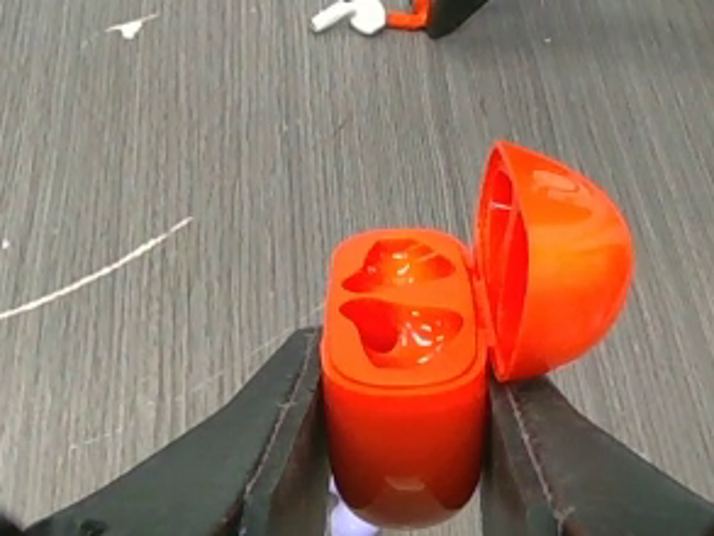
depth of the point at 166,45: 386 mm
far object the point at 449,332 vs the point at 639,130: the point at 639,130
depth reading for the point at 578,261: 111 mm
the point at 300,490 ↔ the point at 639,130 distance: 350 mm
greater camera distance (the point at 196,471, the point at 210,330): the point at 210,330
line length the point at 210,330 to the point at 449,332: 203 mm
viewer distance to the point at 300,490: 108 mm
